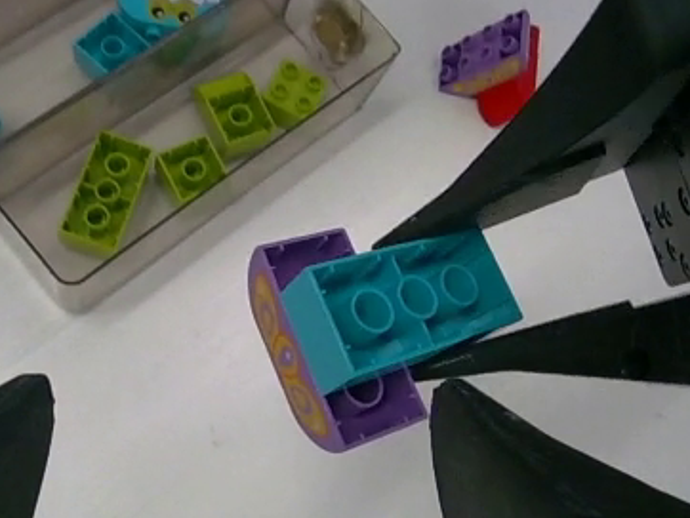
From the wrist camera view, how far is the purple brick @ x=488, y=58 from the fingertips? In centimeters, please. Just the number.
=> 37.0
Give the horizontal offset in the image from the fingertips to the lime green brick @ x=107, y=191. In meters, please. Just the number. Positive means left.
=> +0.080
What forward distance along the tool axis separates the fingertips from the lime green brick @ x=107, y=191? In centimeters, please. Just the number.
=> 22.5
